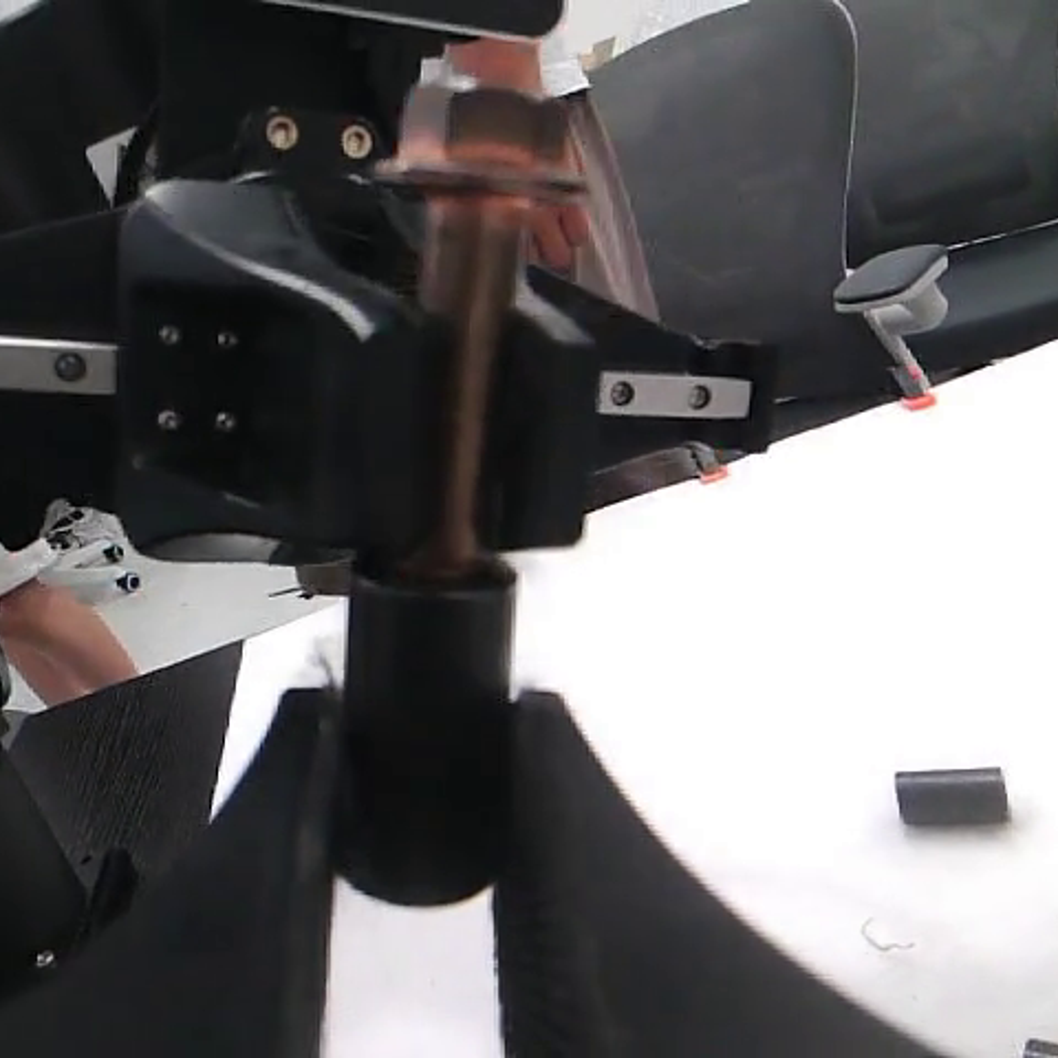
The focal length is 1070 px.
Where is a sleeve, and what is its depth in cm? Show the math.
Position in the image: (424, 715)
Opposite edges: (417, 907), (429, 585)
Apparent span = √((429 − 417)² + (907 − 585)²) = 322 px
Actual span ≈ 3.1 cm
Depth = focal length × actual span ÷ apparent span = 1070 × 3.1 ÷ 322 = 10.3 cm
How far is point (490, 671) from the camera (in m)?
0.103
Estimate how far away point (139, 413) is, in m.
0.140
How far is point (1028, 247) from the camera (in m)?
1.762
